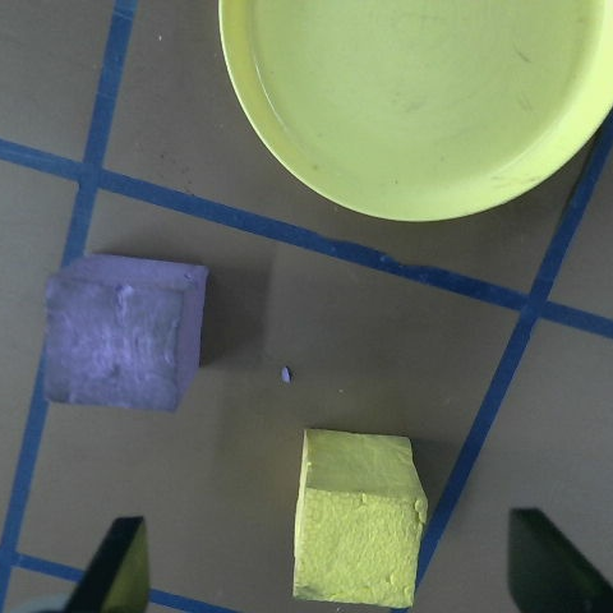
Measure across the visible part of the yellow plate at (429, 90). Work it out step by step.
True span ~ 16.4 cm
Edges: (243, 111), (609, 111)
Span in pixels = 609 - 243 = 366 px
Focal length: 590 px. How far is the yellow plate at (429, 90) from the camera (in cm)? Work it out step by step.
Depth = focal length * true span / span in pixels = 590 * 16.4 / 366 = 26.4 cm
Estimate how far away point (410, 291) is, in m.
0.308
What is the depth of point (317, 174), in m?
0.277
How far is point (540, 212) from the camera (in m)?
0.295
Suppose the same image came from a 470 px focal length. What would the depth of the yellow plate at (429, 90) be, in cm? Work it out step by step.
Depth = focal length * true span / span in pixels = 470 * 16.4 / 366 = 21.1 cm
